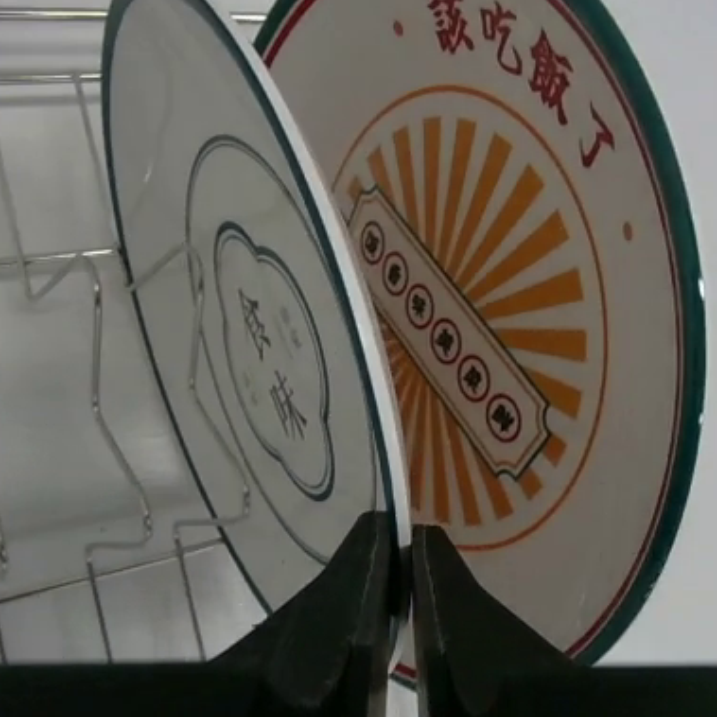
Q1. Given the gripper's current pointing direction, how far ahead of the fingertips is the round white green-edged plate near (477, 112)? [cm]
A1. 6.4 centimeters

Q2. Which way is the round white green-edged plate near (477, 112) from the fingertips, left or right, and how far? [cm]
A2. 1.7 centimeters to the right

